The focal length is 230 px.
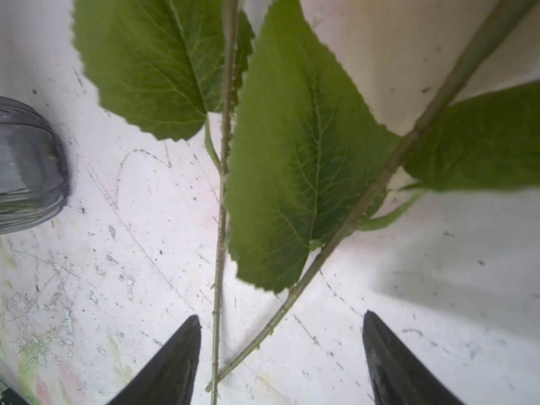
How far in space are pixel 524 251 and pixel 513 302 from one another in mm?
20

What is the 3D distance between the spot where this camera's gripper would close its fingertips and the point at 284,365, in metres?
0.07

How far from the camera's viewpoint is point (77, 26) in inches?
2.99

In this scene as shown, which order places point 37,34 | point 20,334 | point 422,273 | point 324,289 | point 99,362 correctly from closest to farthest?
point 422,273 → point 324,289 → point 37,34 → point 99,362 → point 20,334

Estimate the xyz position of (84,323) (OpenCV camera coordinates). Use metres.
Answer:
(-0.201, 0.122, 0.257)

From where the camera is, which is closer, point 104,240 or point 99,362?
point 104,240

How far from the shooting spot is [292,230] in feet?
0.26

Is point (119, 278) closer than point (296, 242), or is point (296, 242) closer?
point (296, 242)

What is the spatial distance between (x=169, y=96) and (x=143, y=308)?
0.18m

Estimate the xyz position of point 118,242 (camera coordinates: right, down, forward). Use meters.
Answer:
(-0.125, 0.031, 0.194)

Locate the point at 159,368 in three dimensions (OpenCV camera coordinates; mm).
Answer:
(-32, 46, 69)

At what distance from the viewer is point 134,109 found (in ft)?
0.27

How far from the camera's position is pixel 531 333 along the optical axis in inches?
3.28

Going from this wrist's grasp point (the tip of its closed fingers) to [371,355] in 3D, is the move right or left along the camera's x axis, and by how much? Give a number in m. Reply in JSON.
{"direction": "right", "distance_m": 0.035}

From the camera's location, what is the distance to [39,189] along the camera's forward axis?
189 millimetres

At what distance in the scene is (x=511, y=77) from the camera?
71 millimetres

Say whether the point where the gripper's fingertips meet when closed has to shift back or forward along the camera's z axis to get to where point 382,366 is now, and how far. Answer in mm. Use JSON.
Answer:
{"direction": "back", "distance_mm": 17}

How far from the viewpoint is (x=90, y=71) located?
76mm

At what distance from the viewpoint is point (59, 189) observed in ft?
0.66

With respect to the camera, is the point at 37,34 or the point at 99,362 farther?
the point at 99,362

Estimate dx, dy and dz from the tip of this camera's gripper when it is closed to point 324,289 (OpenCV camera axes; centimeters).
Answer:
(2.4, -0.6, 2.3)

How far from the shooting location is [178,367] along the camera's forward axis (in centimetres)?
7.8

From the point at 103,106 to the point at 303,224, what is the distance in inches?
3.08

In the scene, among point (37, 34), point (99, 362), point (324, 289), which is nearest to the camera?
point (324, 289)

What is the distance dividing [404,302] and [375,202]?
0.153 ft

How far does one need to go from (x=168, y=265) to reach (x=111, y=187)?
74 mm

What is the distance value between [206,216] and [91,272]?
0.537 feet
